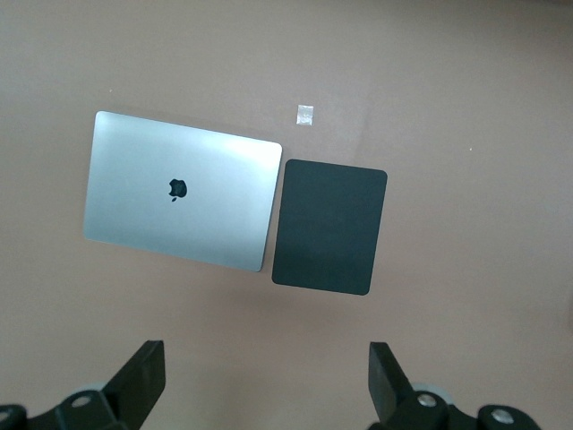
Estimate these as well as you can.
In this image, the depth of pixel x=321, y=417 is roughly 60.9 cm.
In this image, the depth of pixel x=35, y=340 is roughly 61.4 cm.
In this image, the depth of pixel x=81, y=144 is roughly 56.6 cm.
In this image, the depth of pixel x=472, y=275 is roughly 56.8 cm.
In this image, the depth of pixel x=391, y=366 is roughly 12.4 cm.
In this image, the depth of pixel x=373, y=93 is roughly 53.8 cm.
